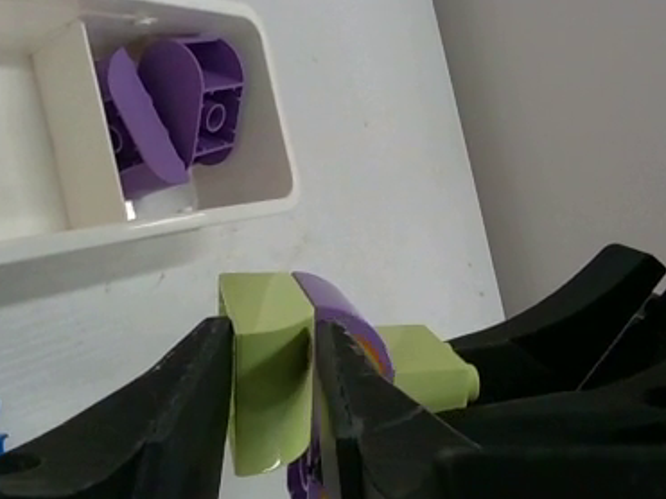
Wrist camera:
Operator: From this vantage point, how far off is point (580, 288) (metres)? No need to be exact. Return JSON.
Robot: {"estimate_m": 0.23}
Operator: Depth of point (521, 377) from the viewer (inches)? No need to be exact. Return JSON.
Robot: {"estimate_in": 8}
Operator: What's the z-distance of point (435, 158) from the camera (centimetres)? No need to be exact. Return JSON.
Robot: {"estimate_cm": 62}
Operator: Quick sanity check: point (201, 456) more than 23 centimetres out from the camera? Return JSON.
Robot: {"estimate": false}
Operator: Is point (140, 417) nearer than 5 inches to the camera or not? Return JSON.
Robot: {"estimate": true}
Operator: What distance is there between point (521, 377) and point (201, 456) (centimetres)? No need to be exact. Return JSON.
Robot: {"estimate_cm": 13}
